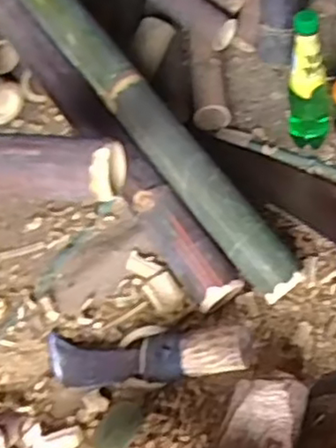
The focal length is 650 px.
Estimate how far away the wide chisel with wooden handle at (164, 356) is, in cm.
70.4
